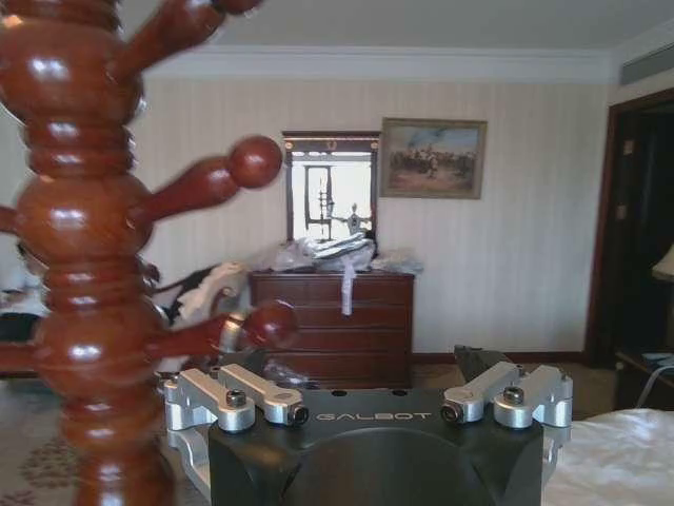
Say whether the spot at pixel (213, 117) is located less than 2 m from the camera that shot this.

no

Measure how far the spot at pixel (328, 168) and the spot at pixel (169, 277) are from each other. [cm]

Approximately 158.1 cm.

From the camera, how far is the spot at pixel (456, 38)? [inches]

Close to 115.2 in.

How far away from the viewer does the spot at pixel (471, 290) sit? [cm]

I'd estimate 348.2 cm.

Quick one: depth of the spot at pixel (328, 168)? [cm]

324.1 cm or so.

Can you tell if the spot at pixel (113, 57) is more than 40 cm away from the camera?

no

